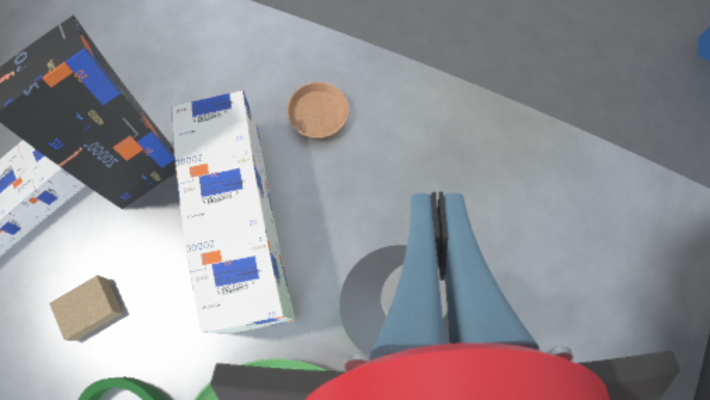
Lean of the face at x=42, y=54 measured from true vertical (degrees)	90
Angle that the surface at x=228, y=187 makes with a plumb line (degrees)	90
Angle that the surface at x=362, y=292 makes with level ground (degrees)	63
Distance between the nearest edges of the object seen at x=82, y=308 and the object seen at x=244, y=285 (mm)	94
